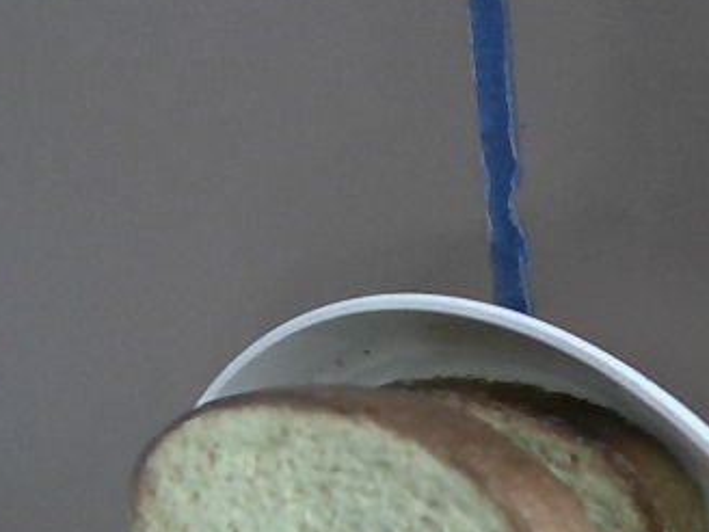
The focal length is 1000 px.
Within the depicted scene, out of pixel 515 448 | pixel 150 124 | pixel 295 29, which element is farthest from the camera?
pixel 150 124

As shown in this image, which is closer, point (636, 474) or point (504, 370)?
point (636, 474)

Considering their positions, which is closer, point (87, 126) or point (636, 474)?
point (636, 474)

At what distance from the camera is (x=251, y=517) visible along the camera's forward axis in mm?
187

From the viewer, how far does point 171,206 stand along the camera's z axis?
0.969ft

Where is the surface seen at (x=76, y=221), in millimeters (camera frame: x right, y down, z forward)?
(-86, -13, 328)

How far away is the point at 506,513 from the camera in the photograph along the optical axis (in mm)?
148

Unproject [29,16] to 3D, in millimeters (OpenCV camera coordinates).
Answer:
(-100, -77, 336)

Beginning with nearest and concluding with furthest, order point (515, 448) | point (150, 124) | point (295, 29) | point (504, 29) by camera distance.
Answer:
point (515, 448)
point (504, 29)
point (295, 29)
point (150, 124)

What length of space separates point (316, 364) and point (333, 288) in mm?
30

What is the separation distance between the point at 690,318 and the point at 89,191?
0.200 metres

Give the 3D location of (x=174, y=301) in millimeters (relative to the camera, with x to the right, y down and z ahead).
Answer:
(-51, 11, 298)

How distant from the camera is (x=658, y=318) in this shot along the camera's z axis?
194 mm

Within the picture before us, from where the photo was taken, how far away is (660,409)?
170 mm

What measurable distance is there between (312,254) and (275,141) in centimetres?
3.1

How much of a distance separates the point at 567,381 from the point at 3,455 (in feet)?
0.826

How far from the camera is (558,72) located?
20.6 cm

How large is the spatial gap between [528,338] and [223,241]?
11.9cm

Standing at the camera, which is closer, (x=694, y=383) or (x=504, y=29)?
(x=694, y=383)

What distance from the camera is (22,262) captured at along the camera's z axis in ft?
1.152

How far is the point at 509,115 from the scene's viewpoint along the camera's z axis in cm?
21.5

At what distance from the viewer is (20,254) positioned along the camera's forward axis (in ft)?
1.154

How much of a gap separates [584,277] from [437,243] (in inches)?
1.55
